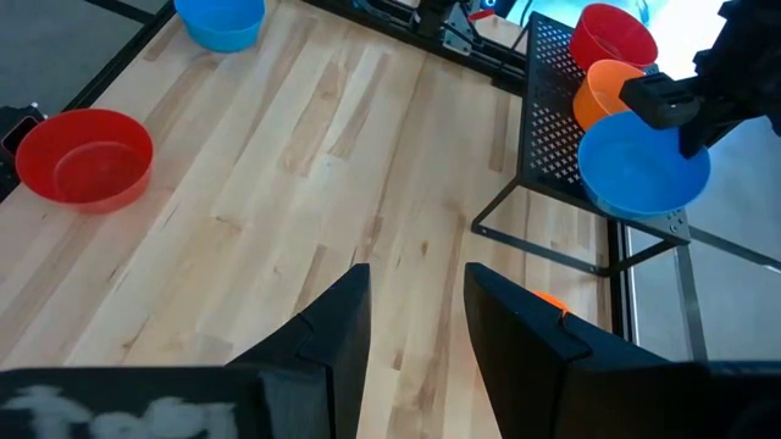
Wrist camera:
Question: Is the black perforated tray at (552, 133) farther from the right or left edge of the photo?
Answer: left

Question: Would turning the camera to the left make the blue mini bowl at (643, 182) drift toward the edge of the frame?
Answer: yes

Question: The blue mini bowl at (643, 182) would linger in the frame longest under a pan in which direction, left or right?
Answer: right

